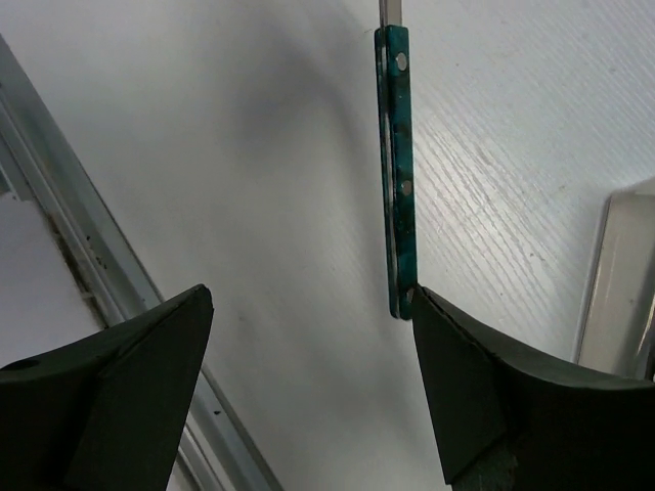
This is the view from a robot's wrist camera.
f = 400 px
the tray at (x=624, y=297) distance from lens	211 mm
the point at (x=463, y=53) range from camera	232 mm
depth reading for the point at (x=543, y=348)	217 mm
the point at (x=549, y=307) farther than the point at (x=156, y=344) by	116 mm
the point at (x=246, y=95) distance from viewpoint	255 mm
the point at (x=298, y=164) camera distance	246 mm
